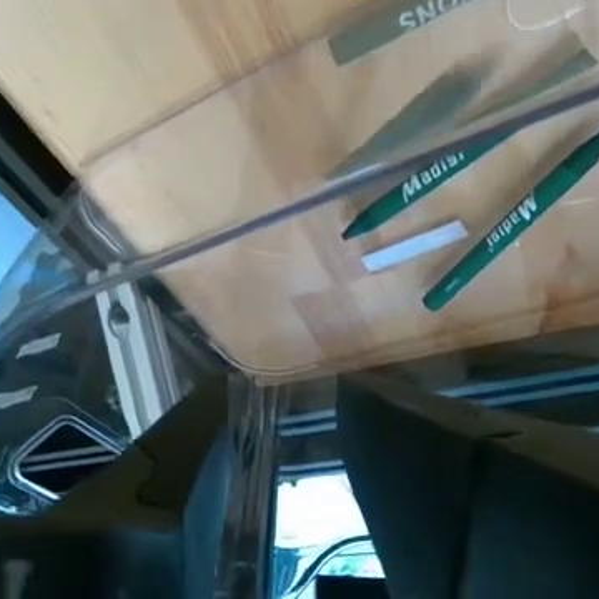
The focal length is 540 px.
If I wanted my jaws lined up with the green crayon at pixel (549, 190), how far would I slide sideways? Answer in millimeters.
right by 87 millimeters
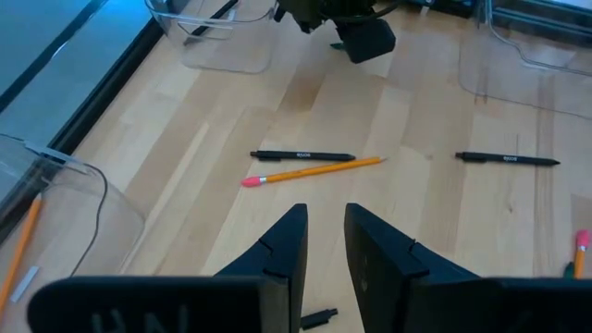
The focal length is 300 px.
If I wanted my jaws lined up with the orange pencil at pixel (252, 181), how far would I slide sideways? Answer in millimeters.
left by 73 millimeters
